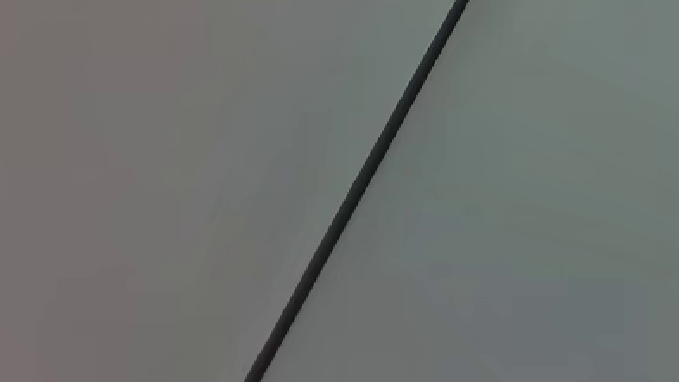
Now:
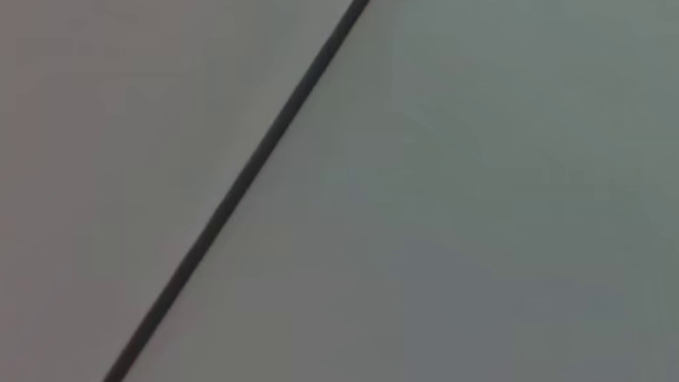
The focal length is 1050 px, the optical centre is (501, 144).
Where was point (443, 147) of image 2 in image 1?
[494, 235]
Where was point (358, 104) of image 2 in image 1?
[410, 197]
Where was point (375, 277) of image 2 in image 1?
[436, 367]
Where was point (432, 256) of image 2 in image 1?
[490, 343]
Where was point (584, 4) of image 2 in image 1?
[622, 86]
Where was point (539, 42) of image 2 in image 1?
[581, 126]
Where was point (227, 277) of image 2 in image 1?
[294, 375]
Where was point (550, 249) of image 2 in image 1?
[604, 331]
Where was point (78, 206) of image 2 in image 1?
[152, 316]
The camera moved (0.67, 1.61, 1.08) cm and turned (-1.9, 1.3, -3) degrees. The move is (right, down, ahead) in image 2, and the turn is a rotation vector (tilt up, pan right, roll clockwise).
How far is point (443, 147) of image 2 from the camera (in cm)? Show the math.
In image 1: (494, 235)
Lens distortion: small
With the camera's turn undone = (494, 235) rotated by (1.9, -1.3, 3) degrees = (466, 199)
Disparity in y = 199 − 147 = 52 px
Pixels from centre = 199 − 144 = 55 px
Depth = (focal length × move down − pixels from centre × move ahead) / disparity = (1050 × 1.61 − 55 × 1.08) / 52 = (1690.5 − 59.4) / 52 = 1631.1 / 52 = 31.4 cm
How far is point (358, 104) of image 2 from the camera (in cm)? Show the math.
In image 1: (410, 197)
Lens distortion: small
With the camera's turn undone = (410, 197) rotated by (1.9, -1.3, 3) degrees = (384, 157)
Disparity in y = 157 − 104 = 53 px
Pixels from centre = 157 − 144 = 13 px
Depth = (focal length × move down − pixels from centre × move ahead) / disparity = (1050 × 1.61 − 13 × 1.08) / 53 = (1690.5 − 14.04) / 53 = 1676.46 / 53 = 31.6 cm
